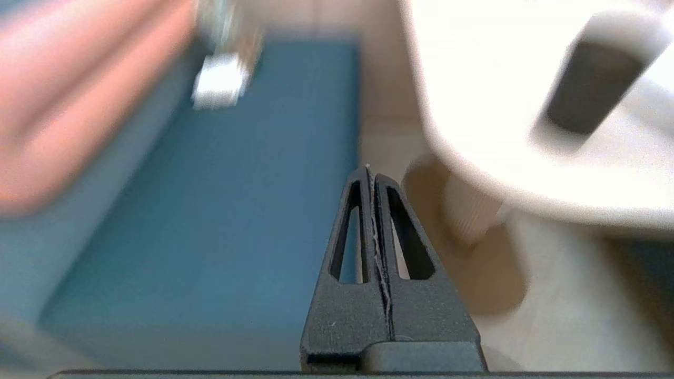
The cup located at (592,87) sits 366 mm from the camera.
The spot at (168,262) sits 613 mm from the camera.
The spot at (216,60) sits 1081 mm from the camera.
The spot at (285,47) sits 1213 mm from the camera.
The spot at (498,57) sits 571 mm from the camera.
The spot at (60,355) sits 638 mm from the camera.
